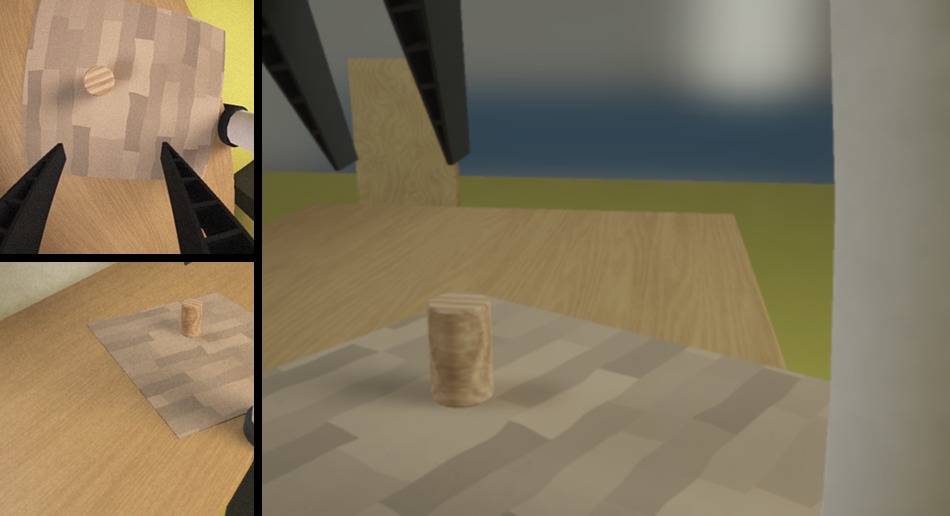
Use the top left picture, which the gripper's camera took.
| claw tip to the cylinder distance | 11 cm |
